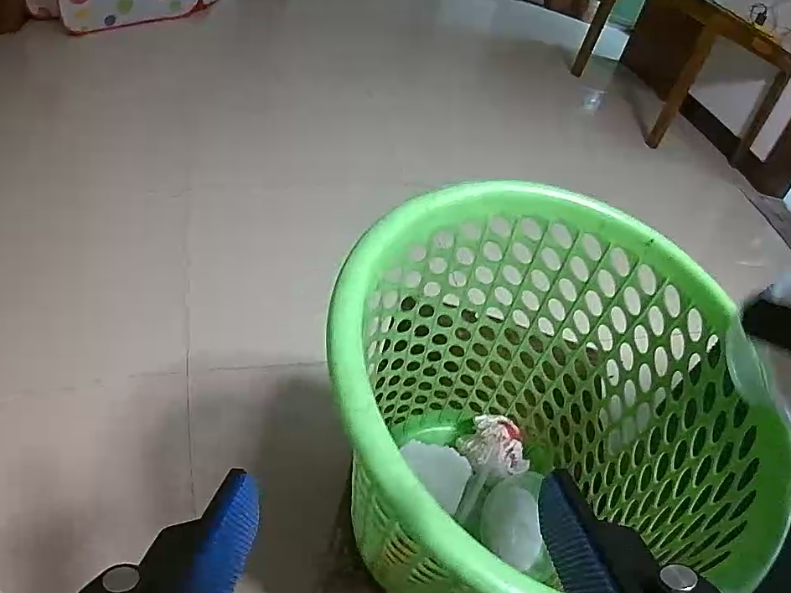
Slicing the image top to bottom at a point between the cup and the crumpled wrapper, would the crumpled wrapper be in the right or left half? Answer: left
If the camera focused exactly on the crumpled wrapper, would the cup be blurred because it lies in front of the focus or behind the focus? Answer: in front of the focus
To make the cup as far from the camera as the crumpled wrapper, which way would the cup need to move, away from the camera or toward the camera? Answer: away from the camera
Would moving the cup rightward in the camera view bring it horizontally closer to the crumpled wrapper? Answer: no
